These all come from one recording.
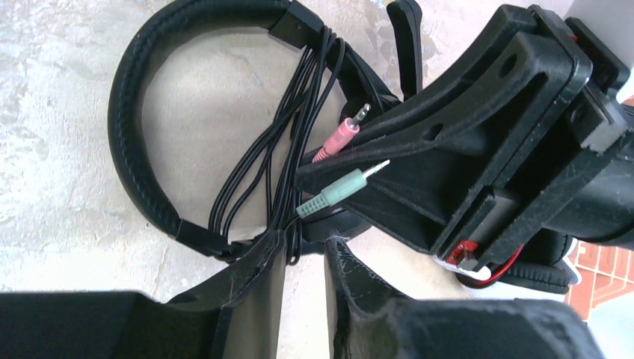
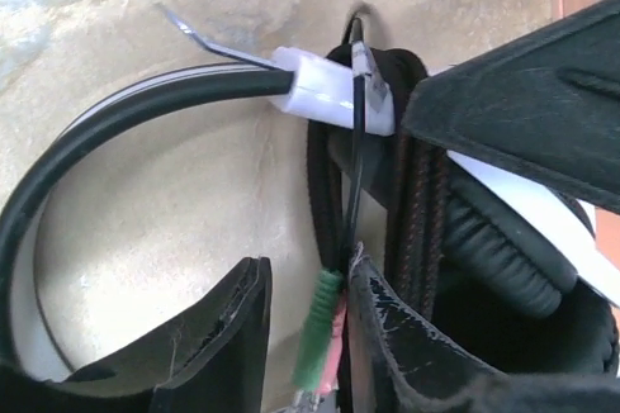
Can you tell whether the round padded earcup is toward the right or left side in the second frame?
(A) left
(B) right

B

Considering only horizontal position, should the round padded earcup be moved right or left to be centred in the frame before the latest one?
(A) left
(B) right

A

